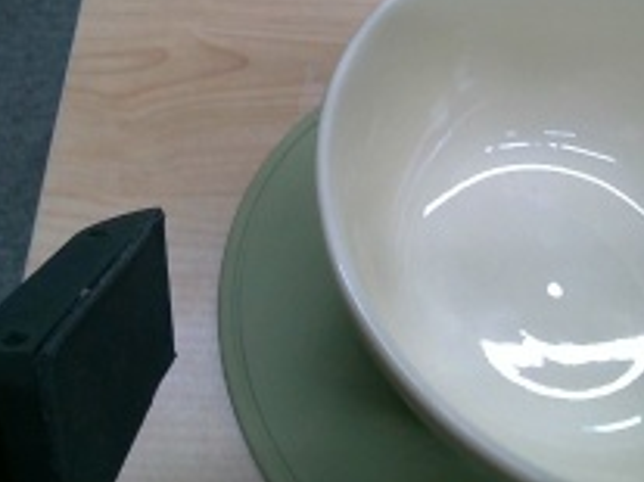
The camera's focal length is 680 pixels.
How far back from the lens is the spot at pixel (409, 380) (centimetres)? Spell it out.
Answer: Ten centimetres
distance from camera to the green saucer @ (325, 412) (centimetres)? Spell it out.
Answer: Sixteen centimetres
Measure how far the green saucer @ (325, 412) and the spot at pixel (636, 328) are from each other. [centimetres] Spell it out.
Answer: Eight centimetres
